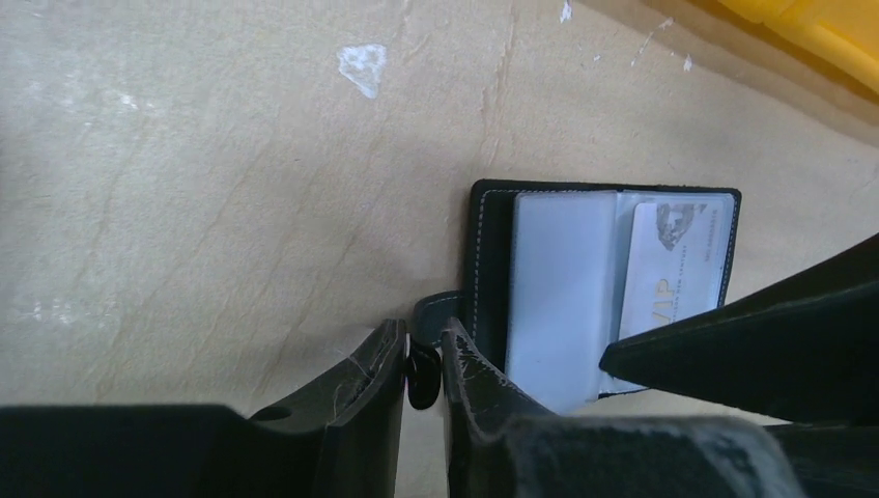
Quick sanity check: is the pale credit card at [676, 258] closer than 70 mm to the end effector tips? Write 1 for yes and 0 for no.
0

